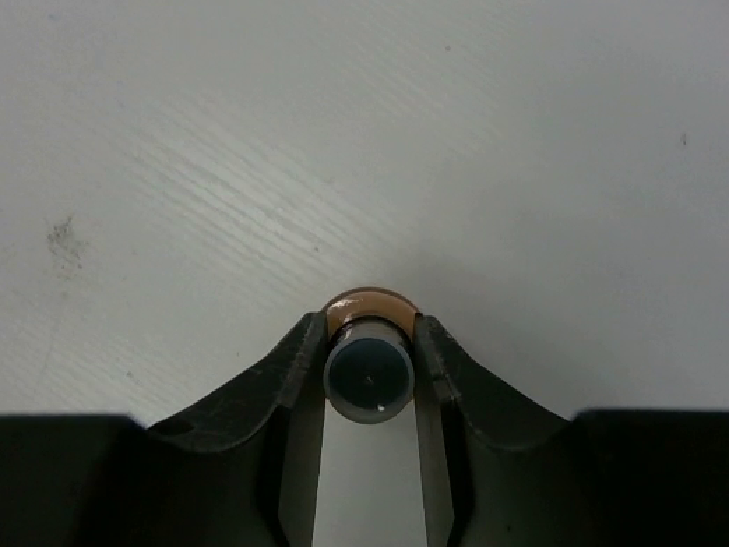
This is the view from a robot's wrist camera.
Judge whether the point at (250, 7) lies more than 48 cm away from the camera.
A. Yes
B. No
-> B
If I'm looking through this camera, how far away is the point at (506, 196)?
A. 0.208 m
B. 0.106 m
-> A
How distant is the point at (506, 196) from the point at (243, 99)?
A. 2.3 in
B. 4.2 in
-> B
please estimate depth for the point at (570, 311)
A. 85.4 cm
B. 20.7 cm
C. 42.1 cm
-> B
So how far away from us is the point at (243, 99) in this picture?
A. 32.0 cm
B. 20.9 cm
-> B
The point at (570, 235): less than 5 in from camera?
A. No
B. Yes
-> A
